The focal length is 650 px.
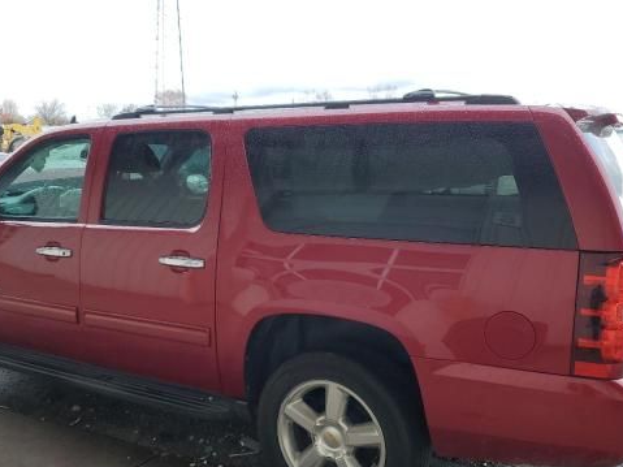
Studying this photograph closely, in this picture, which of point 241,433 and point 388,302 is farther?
point 241,433

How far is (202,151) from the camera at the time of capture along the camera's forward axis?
3.14 meters

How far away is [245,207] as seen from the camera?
2.89 metres

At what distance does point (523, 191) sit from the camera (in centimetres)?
237

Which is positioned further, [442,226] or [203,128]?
[203,128]

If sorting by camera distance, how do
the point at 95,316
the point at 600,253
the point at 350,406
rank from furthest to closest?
the point at 95,316 → the point at 350,406 → the point at 600,253

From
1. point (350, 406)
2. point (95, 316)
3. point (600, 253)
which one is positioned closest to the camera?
point (600, 253)

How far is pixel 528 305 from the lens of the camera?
2.31 m

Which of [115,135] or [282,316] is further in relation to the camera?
[115,135]

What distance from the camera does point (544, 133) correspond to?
7.76ft

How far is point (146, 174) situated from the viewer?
3.33 meters

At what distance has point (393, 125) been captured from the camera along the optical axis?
2649mm

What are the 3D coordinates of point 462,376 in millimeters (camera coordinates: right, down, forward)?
(564, 536, 2431)

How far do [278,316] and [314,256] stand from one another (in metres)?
0.35

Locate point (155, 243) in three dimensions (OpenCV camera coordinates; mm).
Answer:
(-761, 51, 3131)

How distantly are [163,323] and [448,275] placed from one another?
1.45 m

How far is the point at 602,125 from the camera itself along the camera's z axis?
2634 millimetres

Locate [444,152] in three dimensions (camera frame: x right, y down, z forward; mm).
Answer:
(510, -310, 2539)

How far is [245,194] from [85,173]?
114cm

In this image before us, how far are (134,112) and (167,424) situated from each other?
1844mm

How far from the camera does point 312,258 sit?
2.69 m

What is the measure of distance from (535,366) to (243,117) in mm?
1659

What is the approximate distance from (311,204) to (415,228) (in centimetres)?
48
